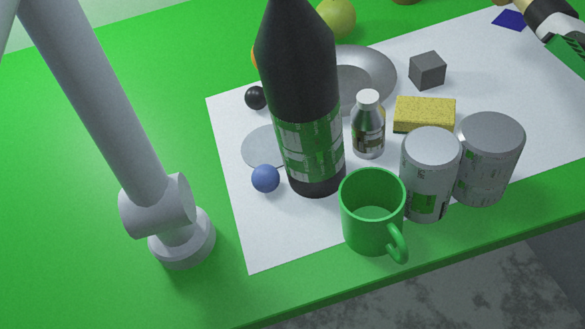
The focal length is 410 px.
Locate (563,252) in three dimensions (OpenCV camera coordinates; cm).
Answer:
(84.2, 27.4, 126.3)

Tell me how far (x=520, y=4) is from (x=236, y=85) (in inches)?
18.97

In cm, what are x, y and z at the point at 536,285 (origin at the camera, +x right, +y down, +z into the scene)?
(81.2, 40.2, 135.2)

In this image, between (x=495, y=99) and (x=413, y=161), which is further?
(x=495, y=99)

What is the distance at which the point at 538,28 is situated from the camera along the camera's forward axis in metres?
0.538

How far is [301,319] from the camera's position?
4.593ft

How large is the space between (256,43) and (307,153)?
150 millimetres

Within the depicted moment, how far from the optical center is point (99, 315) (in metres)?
0.522

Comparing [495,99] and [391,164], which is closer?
[391,164]

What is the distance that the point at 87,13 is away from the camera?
3.196ft

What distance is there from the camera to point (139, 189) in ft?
1.472

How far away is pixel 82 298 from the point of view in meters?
0.541

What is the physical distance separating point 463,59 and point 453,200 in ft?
1.000

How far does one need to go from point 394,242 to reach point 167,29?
0.735 m

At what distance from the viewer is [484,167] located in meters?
0.468

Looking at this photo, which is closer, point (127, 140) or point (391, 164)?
point (127, 140)

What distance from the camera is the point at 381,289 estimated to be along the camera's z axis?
1423 mm
